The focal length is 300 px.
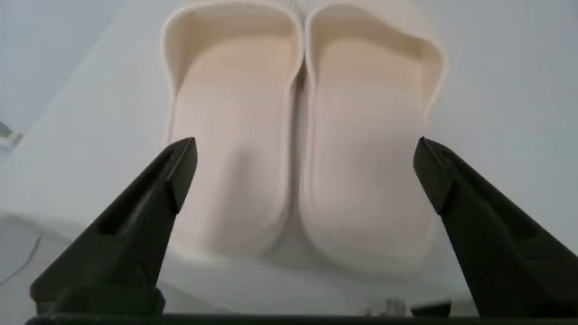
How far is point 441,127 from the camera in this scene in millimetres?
224

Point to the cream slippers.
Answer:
[305,180]
